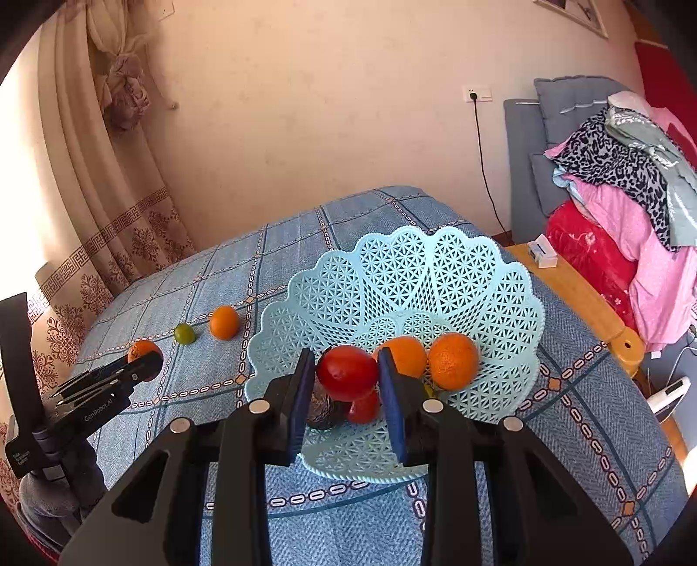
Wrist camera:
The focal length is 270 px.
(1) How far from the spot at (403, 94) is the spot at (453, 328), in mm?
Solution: 1168 millimetres
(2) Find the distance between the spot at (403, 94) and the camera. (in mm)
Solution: 945 millimetres
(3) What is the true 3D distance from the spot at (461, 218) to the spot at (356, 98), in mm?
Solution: 919 millimetres
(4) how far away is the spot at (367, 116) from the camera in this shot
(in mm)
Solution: 991 millimetres
